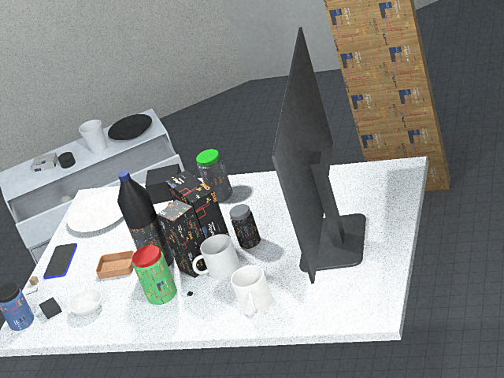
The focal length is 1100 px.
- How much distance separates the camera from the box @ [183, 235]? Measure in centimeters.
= 293
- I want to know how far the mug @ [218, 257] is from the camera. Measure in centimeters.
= 292
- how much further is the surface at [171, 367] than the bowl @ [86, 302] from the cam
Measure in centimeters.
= 93
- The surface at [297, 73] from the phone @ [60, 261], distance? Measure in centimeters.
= 95
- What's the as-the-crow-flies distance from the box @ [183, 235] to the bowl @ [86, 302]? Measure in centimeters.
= 35
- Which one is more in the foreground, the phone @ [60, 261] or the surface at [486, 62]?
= phone @ [60, 261]
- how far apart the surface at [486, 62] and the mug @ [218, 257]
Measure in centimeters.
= 259
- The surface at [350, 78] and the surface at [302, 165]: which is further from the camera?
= surface at [350, 78]
